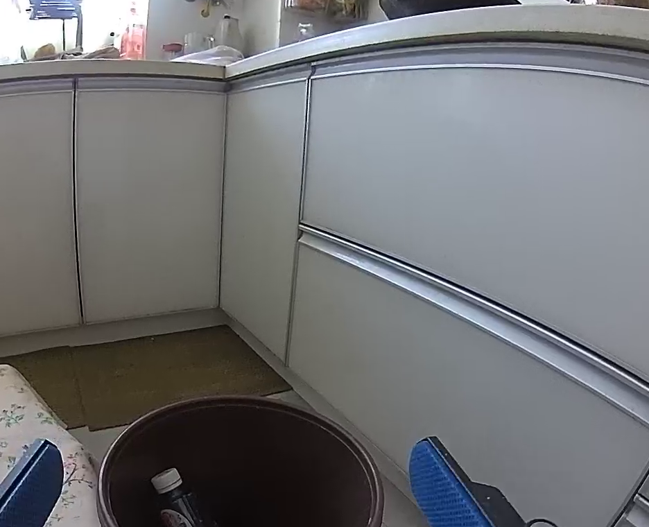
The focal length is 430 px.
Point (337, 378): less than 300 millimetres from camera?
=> No.
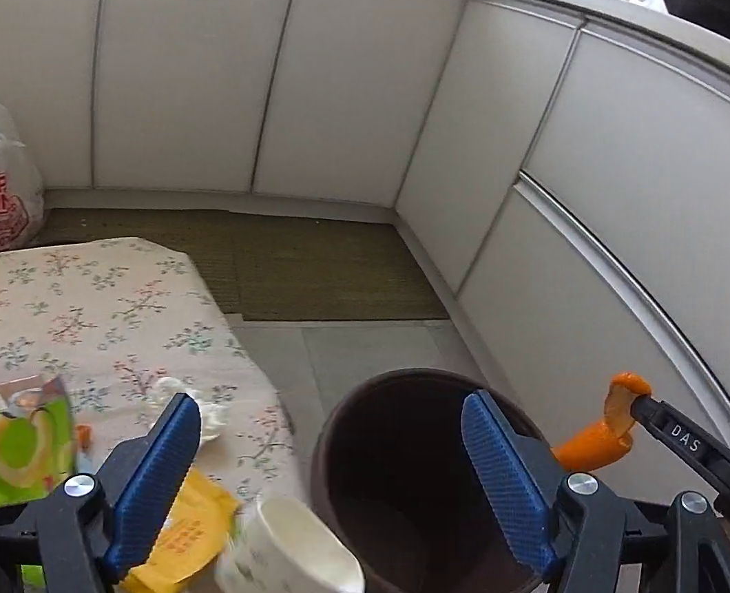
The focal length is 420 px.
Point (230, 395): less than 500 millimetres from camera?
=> Yes.
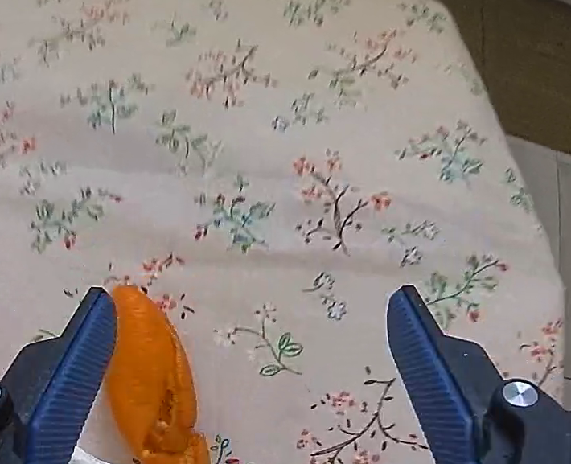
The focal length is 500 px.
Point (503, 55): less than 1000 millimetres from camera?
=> Yes.
